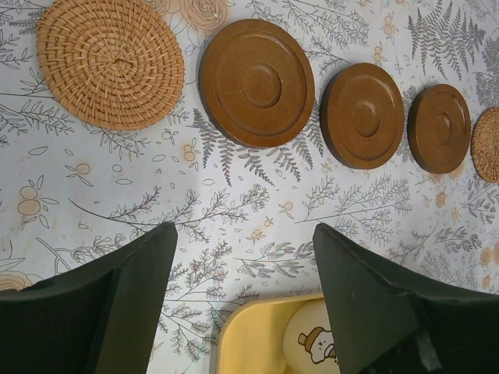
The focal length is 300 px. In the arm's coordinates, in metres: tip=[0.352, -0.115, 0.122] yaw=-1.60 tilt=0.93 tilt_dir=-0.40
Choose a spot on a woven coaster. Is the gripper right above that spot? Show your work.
Woven coaster: pixel (110, 54)
Going straight down, the gripper lands at: (185, 209)
Gap right in the picture ≈ -0.056 m
Gap up in the picture ≈ 0.112 m
Picture right, in the arm's axes = (cos(yaw), sin(yaw)) = (cos(-1.60), sin(-1.60)) = (-0.029, -1.000)
Picture up, in the arm's axes = (-sin(yaw), cos(yaw)) = (1.000, -0.029)
Move = gap right * picture right + gap up * picture up = -0.056 * (-0.029, -1.000) + 0.112 * (1.000, -0.029) = (0.114, 0.053) m
Target = tip + move = (0.352, -0.115) + (0.114, 0.053) = (0.466, -0.062) m
Length of the move = sqrt(0.114^2 + 0.053^2) = 0.126 m
Lined up (within 0.02 m)? 0.126 >= 0.02, so no
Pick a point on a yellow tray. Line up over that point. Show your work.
Yellow tray: pixel (250, 348)
Going straight down, the gripper lands at: (185, 209)
Gap right in the picture ≈ 0.061 m
Gap up in the picture ≈ -0.132 m
Picture right, in the arm's axes = (cos(yaw), sin(yaw)) = (cos(-1.60), sin(-1.60)) = (-0.029, -1.000)
Picture up, in the arm's axes = (-sin(yaw), cos(yaw)) = (1.000, -0.029)
Move = gap right * picture right + gap up * picture up = 0.061 * (-0.029, -1.000) + (-0.132) * (1.000, -0.029) = (-0.134, -0.057) m
Target = tip + move = (0.352, -0.115) + (-0.134, -0.057) = (0.218, -0.172) m
Length of the move = sqrt((-0.134)^2 + (-0.057)^2) = 0.146 m
Already lined up (within 0.02 m)? 0.146 >= 0.02, so no
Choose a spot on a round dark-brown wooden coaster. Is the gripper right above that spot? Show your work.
Round dark-brown wooden coaster: pixel (255, 81)
Going straight down, the gripper lands at: (185, 209)
Gap right in the picture ≈ 0.059 m
Gap up in the picture ≈ 0.111 m
Picture right, in the arm's axes = (cos(yaw), sin(yaw)) = (cos(-1.60), sin(-1.60)) = (-0.029, -1.000)
Picture up, in the arm's axes = (-sin(yaw), cos(yaw)) = (1.000, -0.029)
Move = gap right * picture right + gap up * picture up = 0.059 * (-0.029, -1.000) + 0.111 * (1.000, -0.029) = (0.109, -0.062) m
Target = tip + move = (0.352, -0.115) + (0.109, -0.062) = (0.461, -0.177) m
Length of the move = sqrt(0.109^2 + (-0.062)^2) = 0.125 m
Lined up (within 0.02 m)? 0.125 >= 0.02, so no
